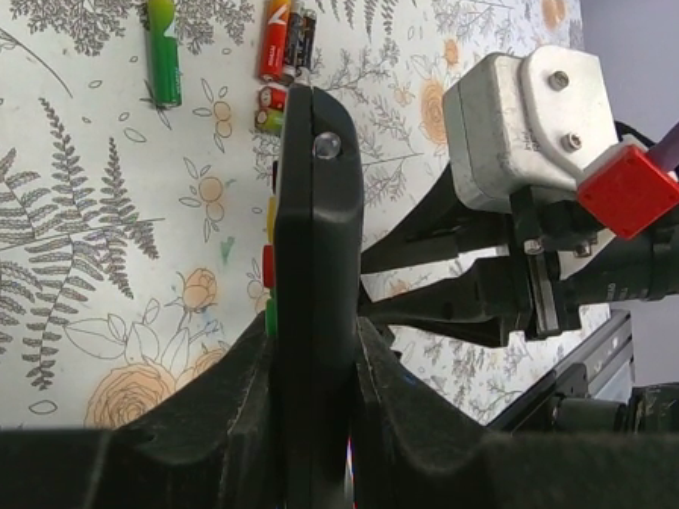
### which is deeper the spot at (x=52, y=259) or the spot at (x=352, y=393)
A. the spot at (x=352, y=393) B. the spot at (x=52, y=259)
B.

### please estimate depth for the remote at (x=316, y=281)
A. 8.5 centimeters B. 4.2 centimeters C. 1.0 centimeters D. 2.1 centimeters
A.

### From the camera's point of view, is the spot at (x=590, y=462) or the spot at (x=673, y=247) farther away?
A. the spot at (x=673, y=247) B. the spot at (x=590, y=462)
A.

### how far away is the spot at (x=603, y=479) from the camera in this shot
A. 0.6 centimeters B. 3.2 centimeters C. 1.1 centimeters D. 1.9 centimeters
B.

